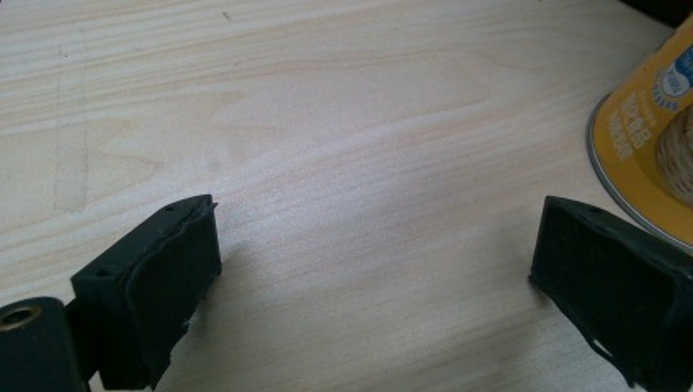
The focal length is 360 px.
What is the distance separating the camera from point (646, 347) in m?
0.06

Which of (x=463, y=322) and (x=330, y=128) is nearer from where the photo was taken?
(x=463, y=322)

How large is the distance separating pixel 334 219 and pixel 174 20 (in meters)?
0.11

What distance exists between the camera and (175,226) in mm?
72

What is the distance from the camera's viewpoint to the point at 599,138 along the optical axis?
0.12 m

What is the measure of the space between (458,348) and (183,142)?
105mm

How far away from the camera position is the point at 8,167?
0.376 feet

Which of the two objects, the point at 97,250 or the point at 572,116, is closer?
the point at 97,250

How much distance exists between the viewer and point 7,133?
0.397ft

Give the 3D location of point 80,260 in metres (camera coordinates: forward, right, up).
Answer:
(0.100, -0.076, -0.018)

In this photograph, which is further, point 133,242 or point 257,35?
point 257,35

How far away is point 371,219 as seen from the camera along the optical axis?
0.351ft

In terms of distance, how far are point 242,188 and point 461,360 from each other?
7.9 cm

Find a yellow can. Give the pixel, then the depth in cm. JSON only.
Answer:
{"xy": [646, 154], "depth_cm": 9.7}

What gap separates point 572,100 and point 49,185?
7.10 inches

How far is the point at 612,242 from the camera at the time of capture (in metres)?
0.07

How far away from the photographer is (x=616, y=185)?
10.7 cm

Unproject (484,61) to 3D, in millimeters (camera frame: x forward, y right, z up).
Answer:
(138, 54, 53)
